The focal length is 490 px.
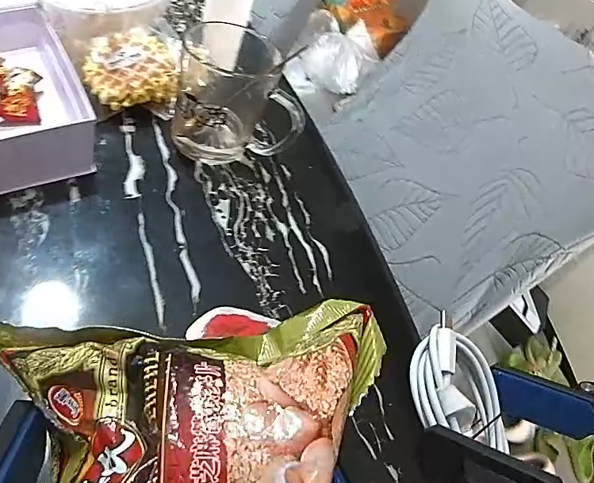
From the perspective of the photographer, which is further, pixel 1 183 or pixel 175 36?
pixel 175 36

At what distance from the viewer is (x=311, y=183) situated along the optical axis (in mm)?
474

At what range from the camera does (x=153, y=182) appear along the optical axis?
1.326 ft

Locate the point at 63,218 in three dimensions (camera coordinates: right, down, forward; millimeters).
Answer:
(-181, -20, 348)

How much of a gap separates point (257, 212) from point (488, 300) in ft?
1.10

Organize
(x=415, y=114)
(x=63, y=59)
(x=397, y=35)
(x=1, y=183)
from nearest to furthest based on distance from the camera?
(x=1, y=183) → (x=63, y=59) → (x=415, y=114) → (x=397, y=35)

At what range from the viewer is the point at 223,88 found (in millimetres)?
365

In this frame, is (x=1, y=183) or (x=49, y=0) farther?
(x=49, y=0)

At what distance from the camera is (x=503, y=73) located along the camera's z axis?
0.60 meters

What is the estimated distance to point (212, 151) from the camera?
0.42 m

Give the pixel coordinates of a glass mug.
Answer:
(231,96)

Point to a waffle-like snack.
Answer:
[130,70]

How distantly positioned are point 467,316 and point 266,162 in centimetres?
32.8

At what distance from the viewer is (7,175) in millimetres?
331

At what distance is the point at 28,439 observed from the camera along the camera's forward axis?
8.7cm

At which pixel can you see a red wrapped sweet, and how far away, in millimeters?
[17,108], 373 millimeters

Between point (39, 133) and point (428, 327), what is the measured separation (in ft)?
1.67

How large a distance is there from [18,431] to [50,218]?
29.7 centimetres

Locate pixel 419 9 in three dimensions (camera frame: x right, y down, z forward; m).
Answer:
(0.666, -1.132, 2.188)

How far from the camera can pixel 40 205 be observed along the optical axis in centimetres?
34.8
